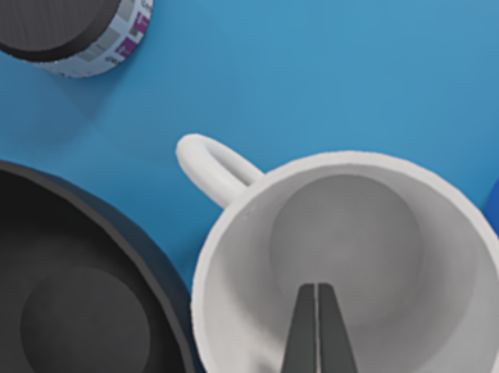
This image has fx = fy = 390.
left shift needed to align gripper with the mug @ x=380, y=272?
nope
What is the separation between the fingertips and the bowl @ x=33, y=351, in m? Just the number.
0.20
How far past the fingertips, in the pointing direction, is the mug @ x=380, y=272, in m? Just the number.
0.07
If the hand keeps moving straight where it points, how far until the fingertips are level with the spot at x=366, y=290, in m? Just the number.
0.06
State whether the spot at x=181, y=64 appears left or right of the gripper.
left
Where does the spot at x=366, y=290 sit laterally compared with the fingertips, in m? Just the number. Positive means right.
+0.03
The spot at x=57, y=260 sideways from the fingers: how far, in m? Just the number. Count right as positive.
-0.14
